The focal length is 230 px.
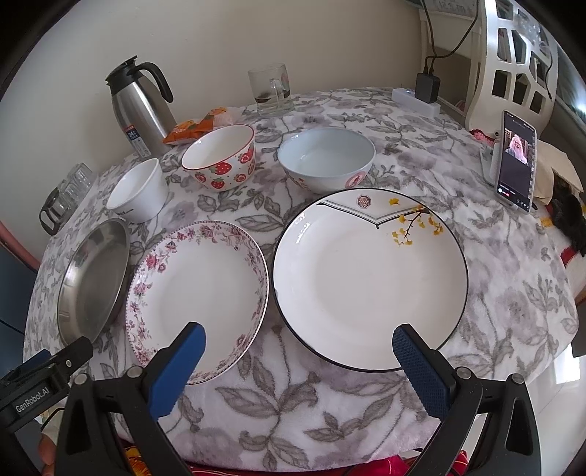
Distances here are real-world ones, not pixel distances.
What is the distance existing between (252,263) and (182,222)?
0.15 meters

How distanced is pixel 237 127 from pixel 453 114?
1.642ft

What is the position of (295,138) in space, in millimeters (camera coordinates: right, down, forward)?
(-2, -155, 264)

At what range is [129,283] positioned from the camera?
9.98 inches

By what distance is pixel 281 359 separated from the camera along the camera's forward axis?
0.18m

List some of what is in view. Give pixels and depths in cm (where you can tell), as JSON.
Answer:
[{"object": "glass mug", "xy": [271, 92]}, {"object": "power strip", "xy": [414, 104], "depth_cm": 36.1}, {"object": "white square bowl", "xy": [137, 190]}, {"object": "pink-flowered plate", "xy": [198, 297], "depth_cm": 22.5}, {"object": "steel thermos jug", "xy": [141, 106], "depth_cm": 32.2}, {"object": "pale blue bowl", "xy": [326, 159], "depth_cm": 27.1}]

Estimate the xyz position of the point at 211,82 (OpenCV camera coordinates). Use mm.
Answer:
(-226, -465, 430)

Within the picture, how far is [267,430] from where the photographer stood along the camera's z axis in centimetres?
15.1

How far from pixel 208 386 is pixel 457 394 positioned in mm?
202

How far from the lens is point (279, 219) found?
0.26 metres

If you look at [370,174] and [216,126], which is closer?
[370,174]

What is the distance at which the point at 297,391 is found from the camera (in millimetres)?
168

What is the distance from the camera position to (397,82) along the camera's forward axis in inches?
18.17

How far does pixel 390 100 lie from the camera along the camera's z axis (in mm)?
405

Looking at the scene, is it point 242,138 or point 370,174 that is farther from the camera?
point 242,138

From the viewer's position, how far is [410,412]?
0.457ft

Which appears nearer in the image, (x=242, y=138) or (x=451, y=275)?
(x=451, y=275)

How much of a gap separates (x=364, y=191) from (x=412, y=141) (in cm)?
19.3
